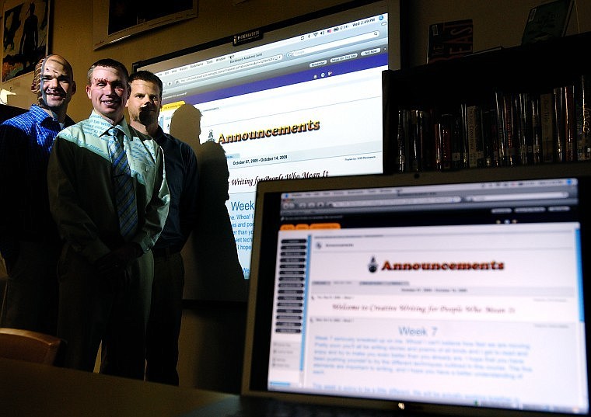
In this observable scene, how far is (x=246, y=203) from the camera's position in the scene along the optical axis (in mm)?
2498

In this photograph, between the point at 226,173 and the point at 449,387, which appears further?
the point at 226,173

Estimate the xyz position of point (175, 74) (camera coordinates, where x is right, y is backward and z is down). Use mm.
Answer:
(-639, -2816, -715)

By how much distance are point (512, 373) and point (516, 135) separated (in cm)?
110

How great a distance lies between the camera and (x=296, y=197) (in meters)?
0.69

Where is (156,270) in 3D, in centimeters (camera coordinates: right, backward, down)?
(-65, -250, 29)

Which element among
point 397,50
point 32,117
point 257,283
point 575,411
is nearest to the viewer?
point 575,411

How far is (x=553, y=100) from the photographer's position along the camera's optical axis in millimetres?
1442

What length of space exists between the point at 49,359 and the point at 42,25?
3215 millimetres

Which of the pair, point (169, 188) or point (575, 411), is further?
point (169, 188)

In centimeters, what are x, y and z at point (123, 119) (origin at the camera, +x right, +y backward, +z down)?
(-78, -240, -40)

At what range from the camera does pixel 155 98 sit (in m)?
2.73

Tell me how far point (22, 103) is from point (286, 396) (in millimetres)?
3766

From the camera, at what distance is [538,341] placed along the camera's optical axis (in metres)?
0.54

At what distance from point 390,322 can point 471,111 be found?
1.13 m

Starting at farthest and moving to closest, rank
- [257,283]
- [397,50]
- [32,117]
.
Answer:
[32,117], [397,50], [257,283]

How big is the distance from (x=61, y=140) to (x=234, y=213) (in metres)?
0.82

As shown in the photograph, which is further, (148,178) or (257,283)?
(148,178)

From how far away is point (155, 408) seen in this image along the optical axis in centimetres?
65

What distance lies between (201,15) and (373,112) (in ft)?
4.10

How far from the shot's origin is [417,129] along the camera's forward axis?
5.31ft

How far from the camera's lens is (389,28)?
82.3 inches

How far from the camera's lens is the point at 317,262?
2.12 ft
